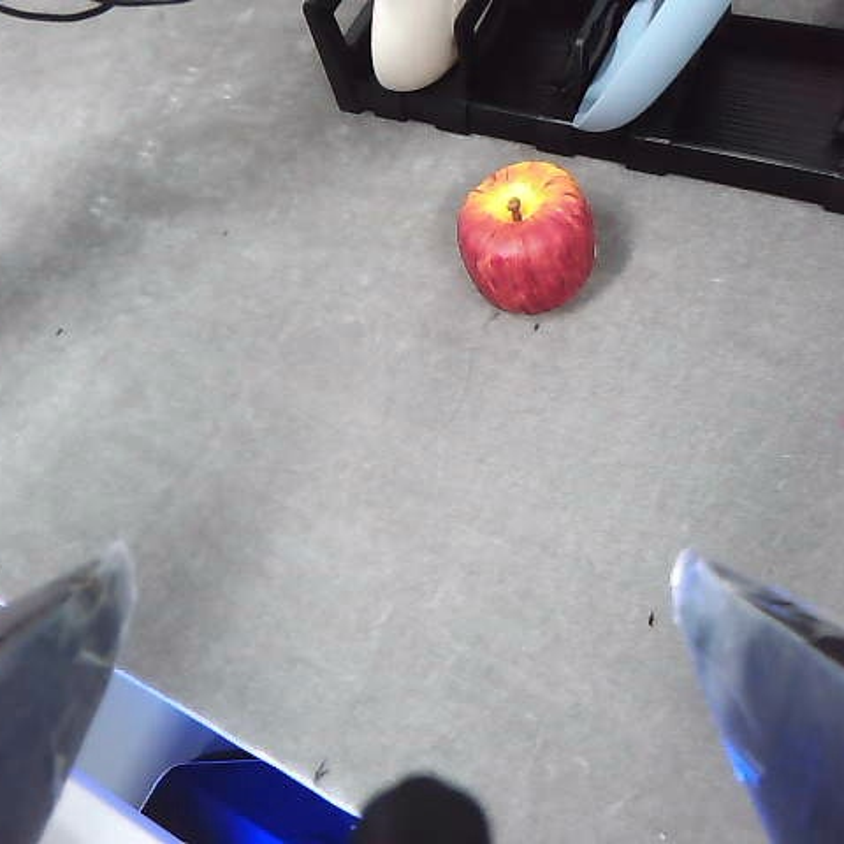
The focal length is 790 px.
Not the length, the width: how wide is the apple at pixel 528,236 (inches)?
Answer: The apple at pixel 528,236: about 2.6 in.
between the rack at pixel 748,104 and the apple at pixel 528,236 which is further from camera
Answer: My answer is the rack.
